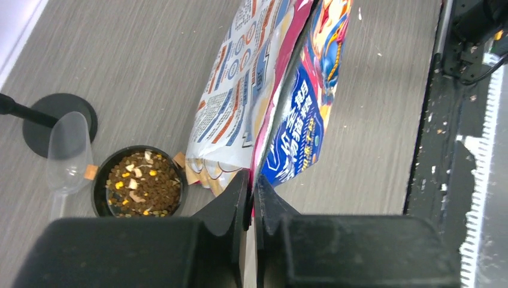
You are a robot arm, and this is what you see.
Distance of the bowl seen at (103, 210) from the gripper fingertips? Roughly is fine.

32 centimetres.

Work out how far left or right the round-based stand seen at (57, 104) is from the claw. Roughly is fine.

32 centimetres left.

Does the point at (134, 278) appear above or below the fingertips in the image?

Below.

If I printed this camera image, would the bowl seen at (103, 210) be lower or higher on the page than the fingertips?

Lower.

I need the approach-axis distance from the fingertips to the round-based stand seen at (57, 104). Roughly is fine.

24 centimetres.

